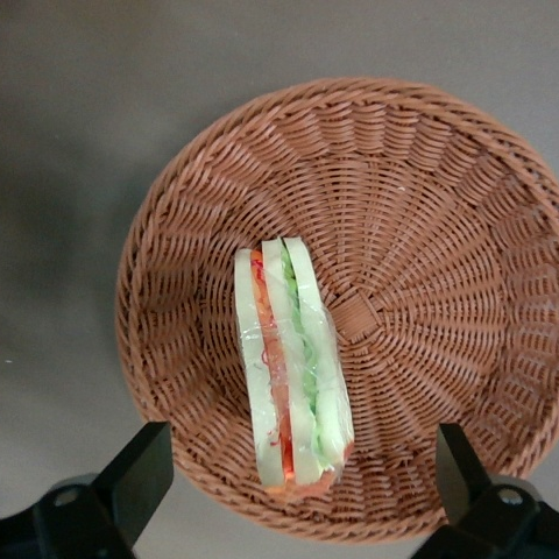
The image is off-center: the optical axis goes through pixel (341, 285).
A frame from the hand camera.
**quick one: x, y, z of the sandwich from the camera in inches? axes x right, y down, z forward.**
(-0.7, 2.8, 8.9)

